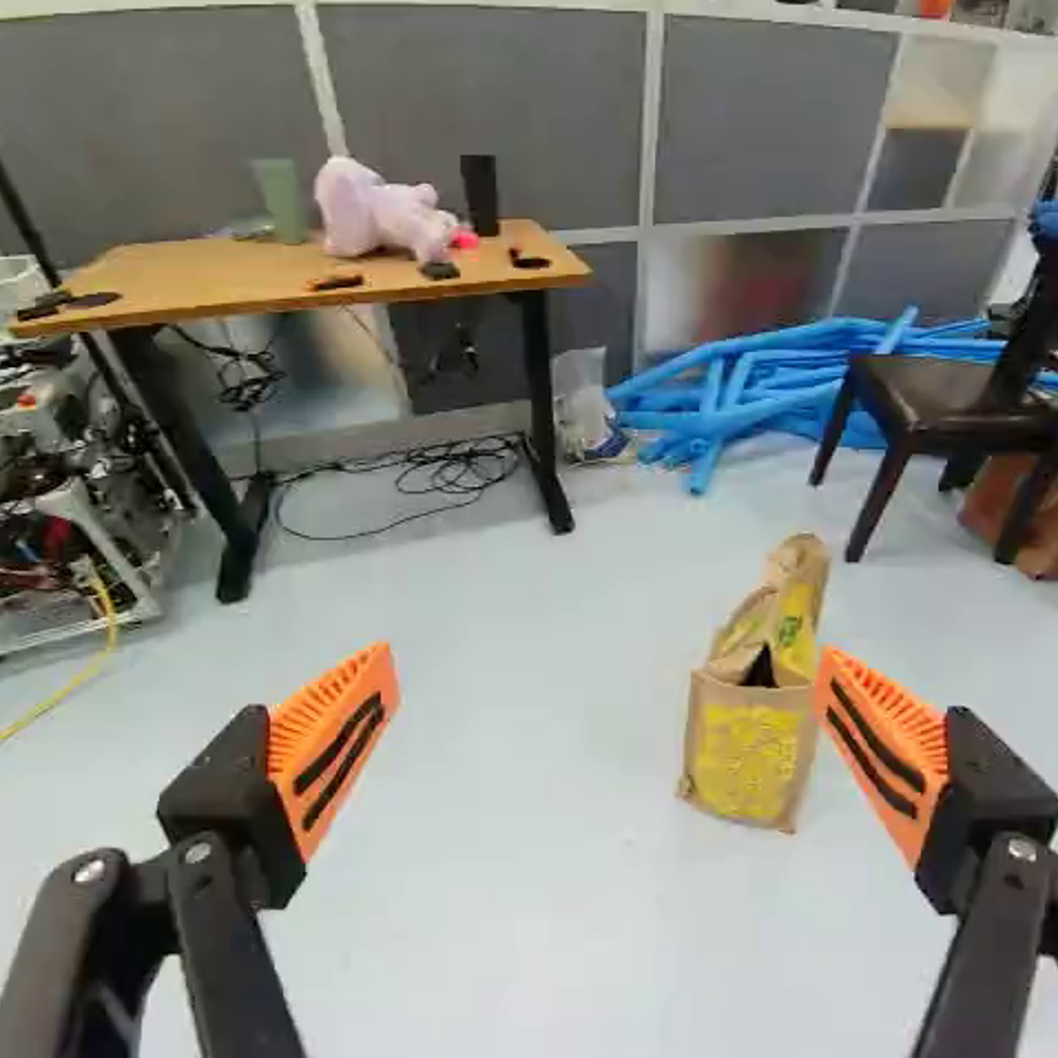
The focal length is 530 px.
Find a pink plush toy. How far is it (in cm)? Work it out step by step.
Pixel: (370, 215)
Edge pixels: (320, 205), (452, 215)
Span in pixels = √((452 - 320)² + (215 - 205)²) = 132 px
Real span ≈ 27.6 cm
Depth = focal length × real span / span in pixels = 530 × 27.6 / 132 = 110.8 cm
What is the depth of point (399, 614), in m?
1.330
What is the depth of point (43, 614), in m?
1.262
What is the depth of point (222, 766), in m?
0.121
